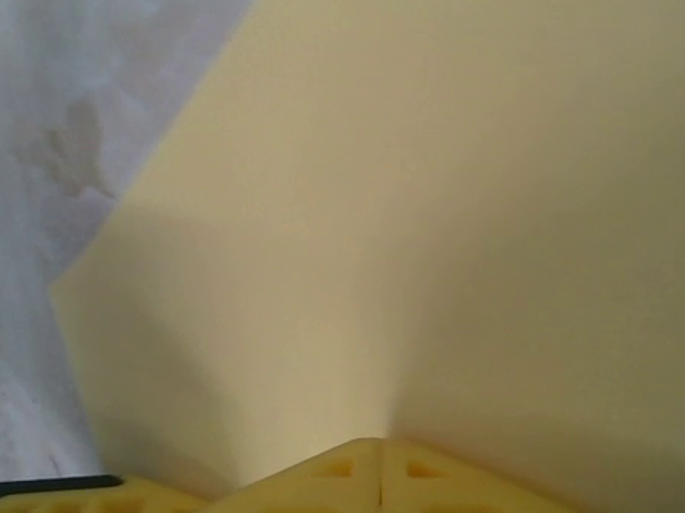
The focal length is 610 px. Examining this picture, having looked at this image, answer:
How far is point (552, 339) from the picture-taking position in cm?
7.4

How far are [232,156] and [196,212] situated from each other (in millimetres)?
19

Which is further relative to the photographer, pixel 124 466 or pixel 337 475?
pixel 124 466

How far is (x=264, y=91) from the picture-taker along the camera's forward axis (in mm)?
107

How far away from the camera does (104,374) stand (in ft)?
0.607

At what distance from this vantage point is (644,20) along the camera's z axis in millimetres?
60

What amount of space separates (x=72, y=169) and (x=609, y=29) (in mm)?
156

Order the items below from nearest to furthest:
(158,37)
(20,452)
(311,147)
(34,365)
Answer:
(311,147), (158,37), (34,365), (20,452)

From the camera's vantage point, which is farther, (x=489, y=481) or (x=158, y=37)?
(x=158, y=37)

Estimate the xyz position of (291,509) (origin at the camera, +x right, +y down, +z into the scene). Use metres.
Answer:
(-0.006, 0.030, 0.071)

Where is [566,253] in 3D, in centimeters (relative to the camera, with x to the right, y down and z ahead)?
(2.7, 0.0, 7.1)

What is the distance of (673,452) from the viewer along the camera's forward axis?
65 mm

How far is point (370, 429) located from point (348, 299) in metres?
0.022

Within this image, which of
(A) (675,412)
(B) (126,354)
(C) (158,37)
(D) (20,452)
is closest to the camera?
(A) (675,412)

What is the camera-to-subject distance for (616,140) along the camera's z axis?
6.4 centimetres

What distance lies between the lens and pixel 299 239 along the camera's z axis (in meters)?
0.107

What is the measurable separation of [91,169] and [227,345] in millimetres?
71

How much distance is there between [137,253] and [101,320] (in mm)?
37

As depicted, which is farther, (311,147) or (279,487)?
(311,147)

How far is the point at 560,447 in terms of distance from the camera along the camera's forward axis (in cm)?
7.6

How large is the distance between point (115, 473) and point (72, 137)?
0.337 feet

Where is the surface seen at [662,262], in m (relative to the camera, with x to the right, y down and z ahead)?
(0.035, 0.001, 0.063)

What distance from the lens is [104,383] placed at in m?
0.186
